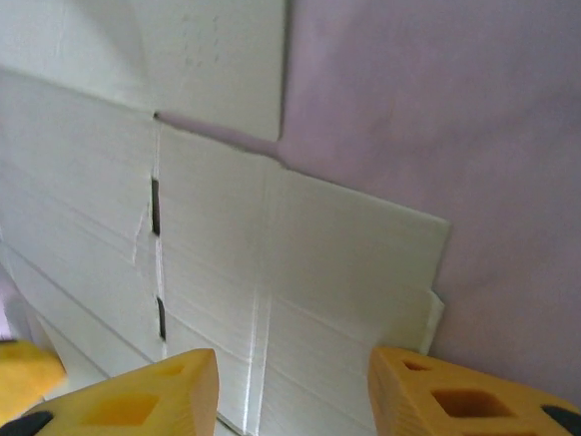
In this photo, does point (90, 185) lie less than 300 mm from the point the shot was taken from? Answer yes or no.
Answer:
yes
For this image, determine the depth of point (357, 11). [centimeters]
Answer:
I'd say 7.1 cm.
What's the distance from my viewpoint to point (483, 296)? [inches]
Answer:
It's roughly 2.9 in from the lens.
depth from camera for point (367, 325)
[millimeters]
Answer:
Approximately 90 mm.
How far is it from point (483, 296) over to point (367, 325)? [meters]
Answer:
About 0.027 m, straight-line.
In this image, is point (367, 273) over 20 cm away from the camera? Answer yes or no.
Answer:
no
